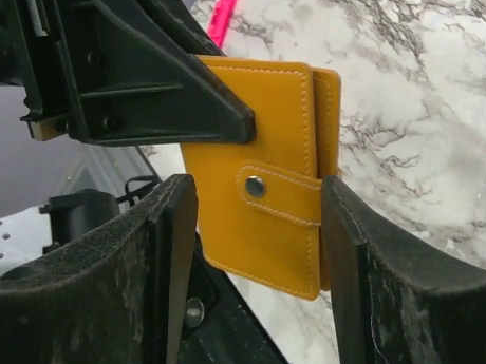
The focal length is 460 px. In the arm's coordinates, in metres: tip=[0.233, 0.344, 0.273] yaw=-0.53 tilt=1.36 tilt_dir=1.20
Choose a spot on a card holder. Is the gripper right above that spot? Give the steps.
Card holder: at (259, 176)
Spot straight below the gripper: (477, 268)
Error right in the picture: about -0.023 m
Error up in the picture: about 0.016 m
Picture right, in the arm's axes = (cos(yaw), sin(yaw)) = (cos(-0.53), sin(-0.53)) = (0.863, -0.506)
Picture up, in the arm's axes = (-sin(yaw), cos(yaw)) = (0.506, 0.863)
Move = error right * picture right + error up * picture up = -0.023 * (0.863, -0.506) + 0.016 * (0.506, 0.863) = (-0.012, 0.025) m
Goal = tip + move = (0.233, 0.344) + (-0.012, 0.025) = (0.221, 0.369) m
Distance to move = sqrt((-0.012)^2 + 0.025^2) = 0.028 m
Lined up (within 0.02 m)? 0.028 >= 0.02, so no
